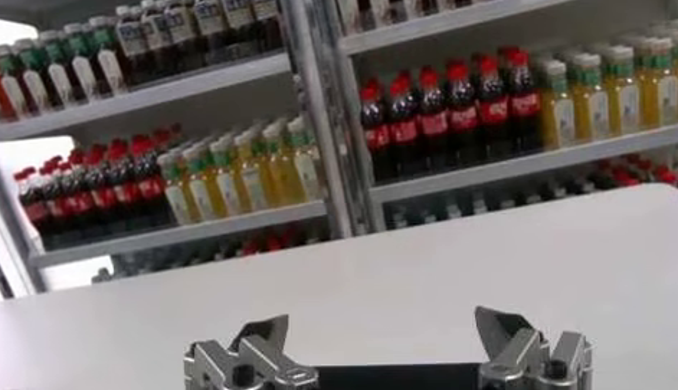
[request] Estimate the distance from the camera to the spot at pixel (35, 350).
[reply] 56.5 cm.
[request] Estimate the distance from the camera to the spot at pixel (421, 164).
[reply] 115.8 cm.
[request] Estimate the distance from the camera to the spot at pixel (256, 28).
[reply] 119.1 cm.
